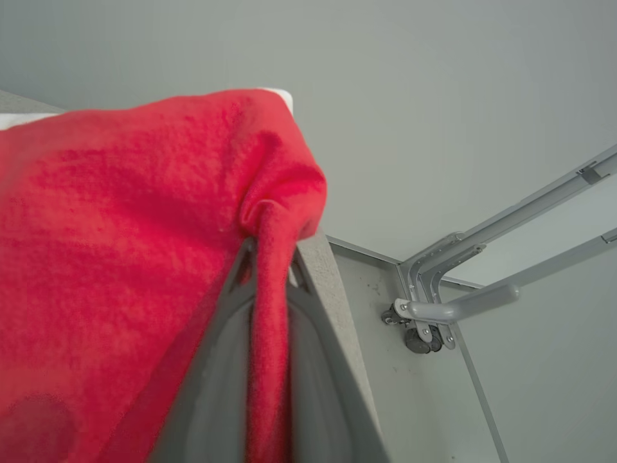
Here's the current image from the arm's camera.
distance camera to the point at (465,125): 0.532 m
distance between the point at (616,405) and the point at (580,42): 0.605 m
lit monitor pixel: no lit monitor in view
